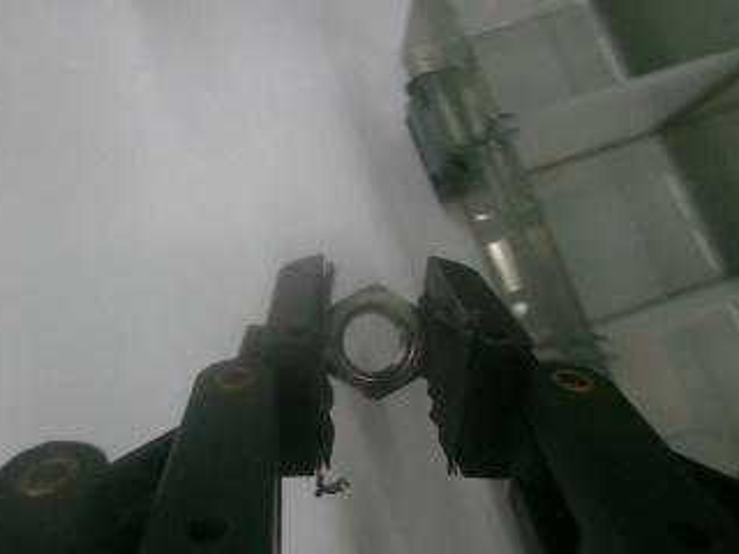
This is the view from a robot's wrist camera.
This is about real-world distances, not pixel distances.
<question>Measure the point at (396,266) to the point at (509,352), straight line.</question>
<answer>Estimated: 71 millimeters.</answer>
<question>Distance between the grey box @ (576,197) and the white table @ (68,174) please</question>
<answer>That's roughly 148 millimeters.</answer>
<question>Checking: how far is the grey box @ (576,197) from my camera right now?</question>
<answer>Roughly 148 millimeters.</answer>
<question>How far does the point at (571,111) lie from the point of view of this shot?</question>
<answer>Close to 111 millimeters.</answer>
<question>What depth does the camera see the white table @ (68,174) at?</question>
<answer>It's 141 millimeters away.</answer>
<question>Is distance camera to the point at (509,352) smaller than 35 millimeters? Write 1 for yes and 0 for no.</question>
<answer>0</answer>
